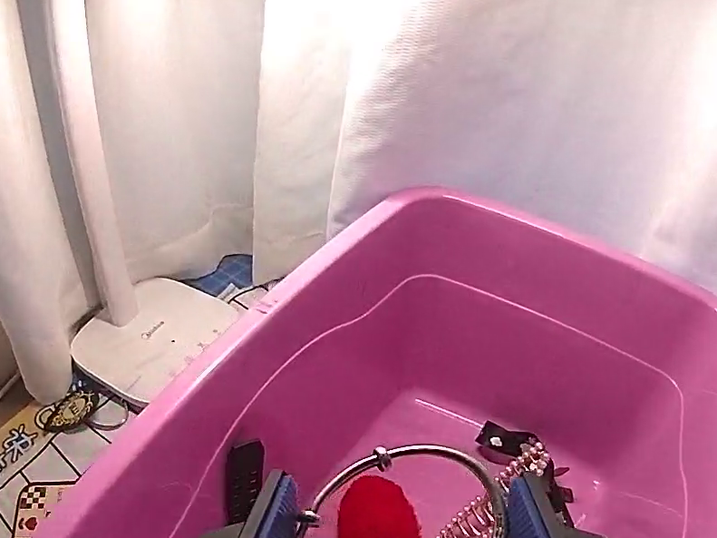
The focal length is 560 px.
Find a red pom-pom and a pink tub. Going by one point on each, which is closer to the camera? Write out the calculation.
Red pom-pom: pixel (374, 516), depth ≈ 35.4 cm
Pink tub: pixel (450, 312), depth ≈ 41.4 cm
Depths: 35.4 < 41.4
Answer: red pom-pom
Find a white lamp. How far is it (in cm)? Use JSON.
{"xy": [148, 328], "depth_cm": 47.7}
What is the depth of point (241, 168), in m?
0.514
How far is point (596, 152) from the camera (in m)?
0.350
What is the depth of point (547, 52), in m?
0.307
